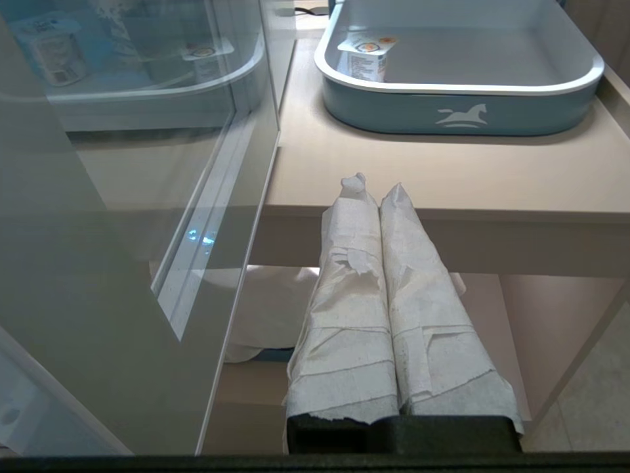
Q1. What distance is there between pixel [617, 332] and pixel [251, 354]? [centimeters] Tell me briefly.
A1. roughly 113.8 centimetres

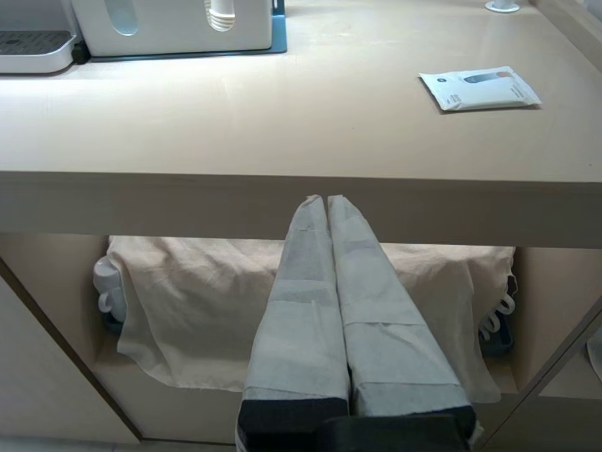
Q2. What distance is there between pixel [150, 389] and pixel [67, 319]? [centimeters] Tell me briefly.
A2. roughly 23.4 centimetres

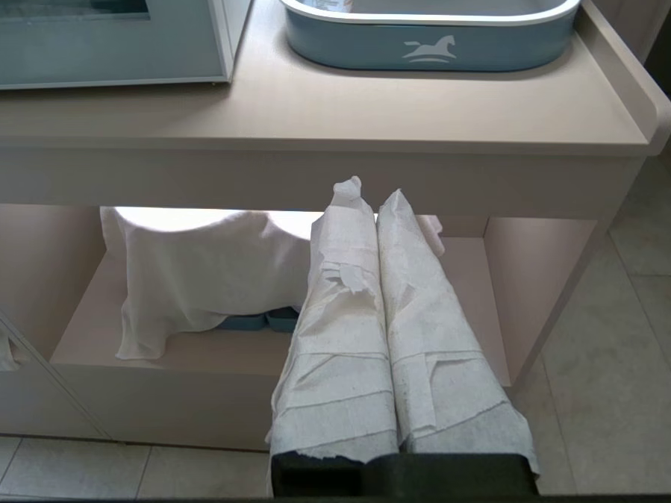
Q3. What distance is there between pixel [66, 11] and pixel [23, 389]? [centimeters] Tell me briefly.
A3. roughly 78.7 centimetres

